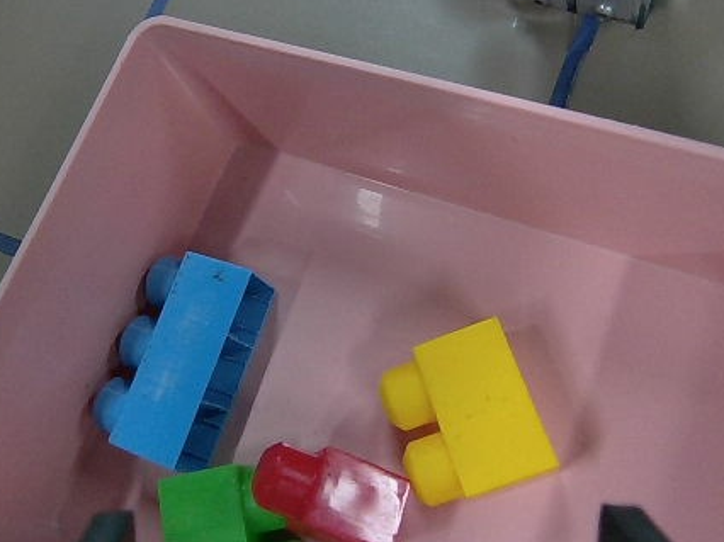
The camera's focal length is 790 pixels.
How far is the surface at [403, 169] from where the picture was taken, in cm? 36.9 centimeters
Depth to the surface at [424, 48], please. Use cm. 41.3 centimeters
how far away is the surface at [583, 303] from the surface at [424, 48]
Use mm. 157 millimeters
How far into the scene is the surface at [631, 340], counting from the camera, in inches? 13.6 inches
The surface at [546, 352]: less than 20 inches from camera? Yes
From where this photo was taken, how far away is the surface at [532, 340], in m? 0.354 meters
